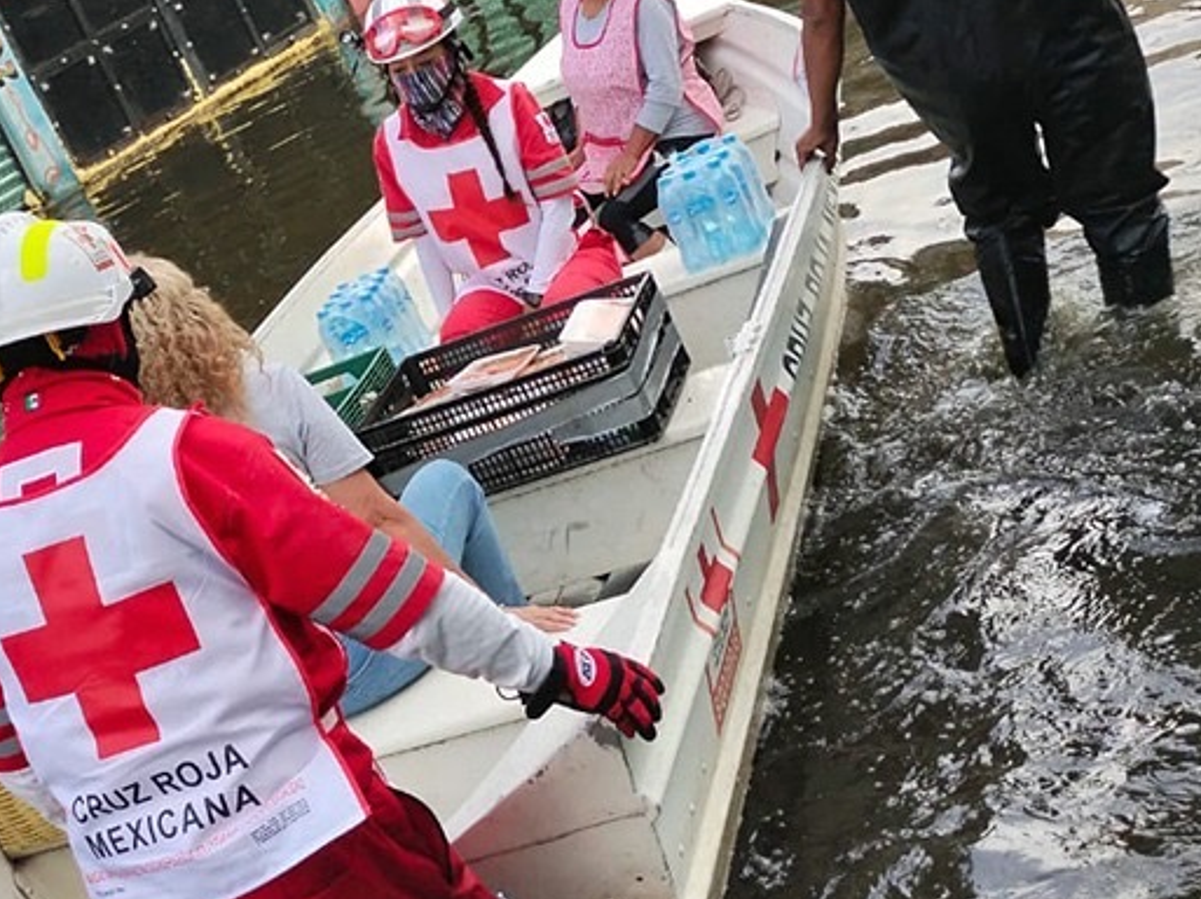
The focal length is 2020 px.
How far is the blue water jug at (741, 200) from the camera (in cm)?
632.0
